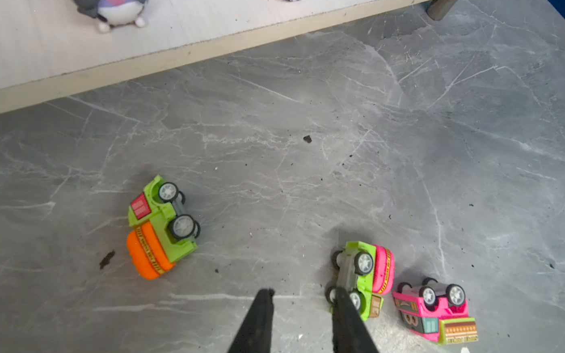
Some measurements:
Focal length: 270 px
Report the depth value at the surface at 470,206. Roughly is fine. 24 centimetres
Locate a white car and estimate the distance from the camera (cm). I can't answer that: there isn't a white car in the photo.
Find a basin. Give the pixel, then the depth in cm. I can't see the basin here.
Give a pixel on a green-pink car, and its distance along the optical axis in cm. 364,276, 18 centimetres
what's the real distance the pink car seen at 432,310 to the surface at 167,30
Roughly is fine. 24 centimetres
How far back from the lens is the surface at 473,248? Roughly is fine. 23 centimetres
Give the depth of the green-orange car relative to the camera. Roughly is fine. 17 centimetres
